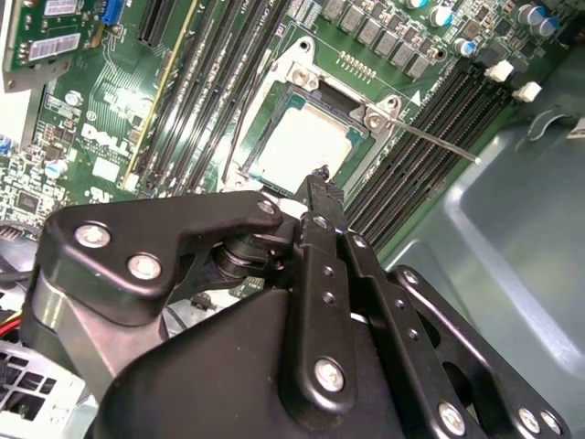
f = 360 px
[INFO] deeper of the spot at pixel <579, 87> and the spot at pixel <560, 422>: the spot at pixel <579, 87>
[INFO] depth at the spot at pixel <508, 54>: 7 inches
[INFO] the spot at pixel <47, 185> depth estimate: 8 inches
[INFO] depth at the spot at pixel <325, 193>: 6 inches
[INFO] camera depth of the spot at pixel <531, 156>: 7 inches
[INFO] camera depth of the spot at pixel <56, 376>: 9 inches
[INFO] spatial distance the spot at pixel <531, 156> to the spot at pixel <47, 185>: 11 inches
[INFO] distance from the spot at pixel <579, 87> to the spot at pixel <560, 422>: 6 inches
